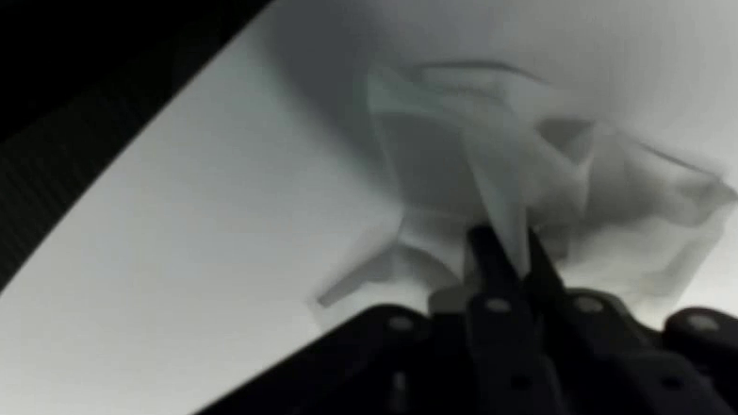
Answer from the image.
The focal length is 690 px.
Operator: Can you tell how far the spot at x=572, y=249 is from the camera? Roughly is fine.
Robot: 17 cm.
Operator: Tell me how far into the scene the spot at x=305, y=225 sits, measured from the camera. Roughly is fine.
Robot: 17 cm.
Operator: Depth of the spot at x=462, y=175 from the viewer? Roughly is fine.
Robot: 16 cm.
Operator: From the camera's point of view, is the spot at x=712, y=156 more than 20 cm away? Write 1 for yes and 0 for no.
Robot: 0
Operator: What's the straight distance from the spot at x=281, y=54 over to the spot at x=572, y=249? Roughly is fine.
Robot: 8 cm.
